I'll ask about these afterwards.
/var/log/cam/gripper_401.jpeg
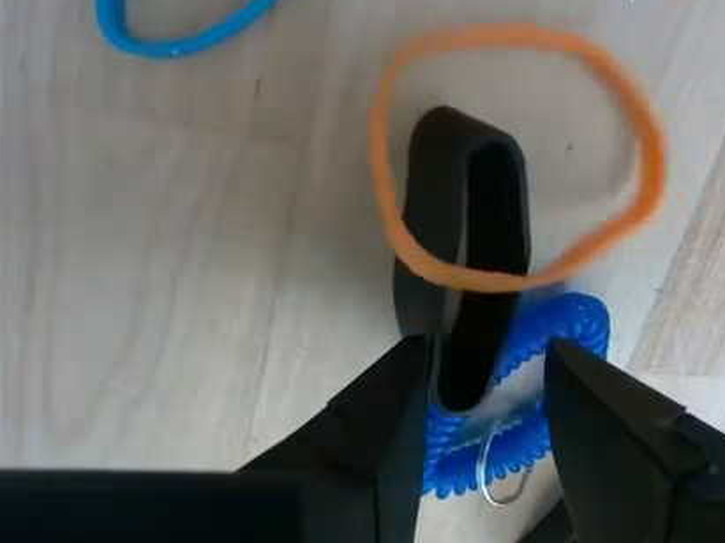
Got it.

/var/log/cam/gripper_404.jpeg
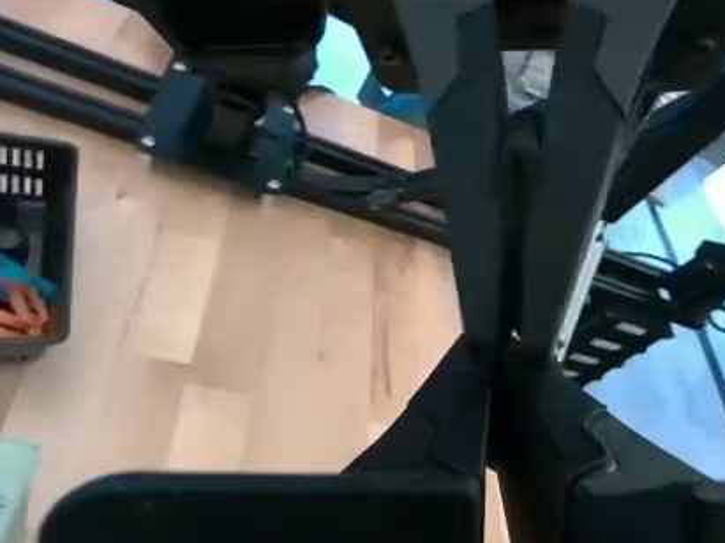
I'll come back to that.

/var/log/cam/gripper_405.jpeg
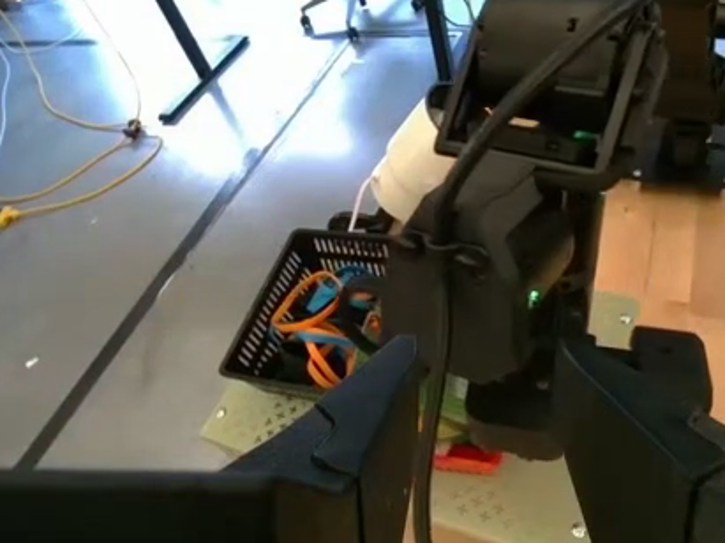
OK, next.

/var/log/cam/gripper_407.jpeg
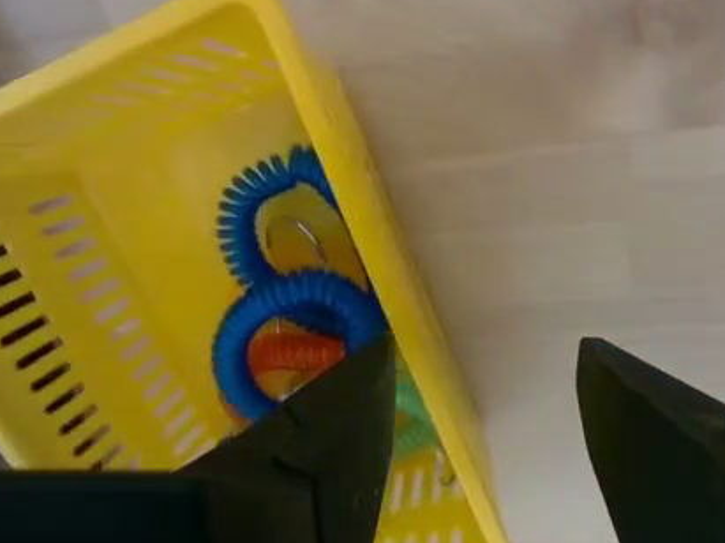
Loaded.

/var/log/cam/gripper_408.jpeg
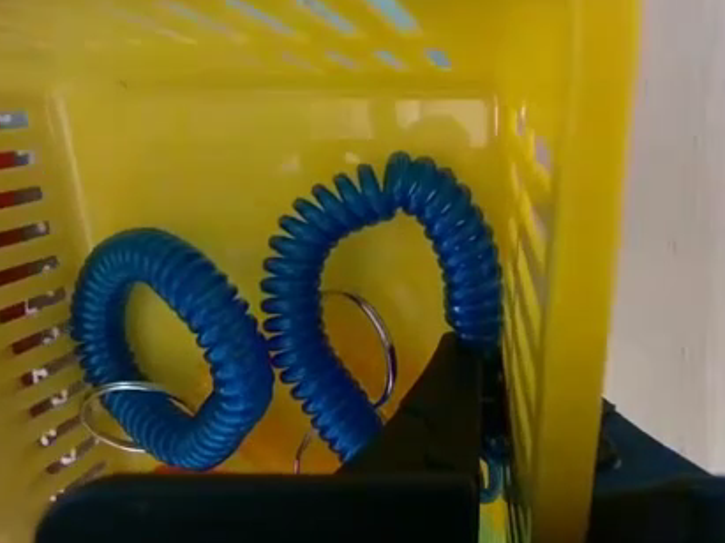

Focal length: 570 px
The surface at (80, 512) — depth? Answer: 3.9 cm
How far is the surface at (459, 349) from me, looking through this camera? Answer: 9.7 cm
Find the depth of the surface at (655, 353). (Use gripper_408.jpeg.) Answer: 24.6 cm
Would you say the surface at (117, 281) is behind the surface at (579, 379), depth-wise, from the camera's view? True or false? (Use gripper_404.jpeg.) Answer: False
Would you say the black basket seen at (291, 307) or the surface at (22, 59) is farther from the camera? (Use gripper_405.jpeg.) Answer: The surface at (22, 59)
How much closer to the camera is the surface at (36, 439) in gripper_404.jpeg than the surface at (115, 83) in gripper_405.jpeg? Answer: 306.9 cm
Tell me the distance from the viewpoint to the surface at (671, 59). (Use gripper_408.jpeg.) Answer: 22.6 cm
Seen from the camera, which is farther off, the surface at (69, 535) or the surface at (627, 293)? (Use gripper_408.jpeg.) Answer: The surface at (627, 293)
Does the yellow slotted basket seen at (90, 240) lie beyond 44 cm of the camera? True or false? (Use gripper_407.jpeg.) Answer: False
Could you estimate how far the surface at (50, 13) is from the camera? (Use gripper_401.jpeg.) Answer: 9.1 cm
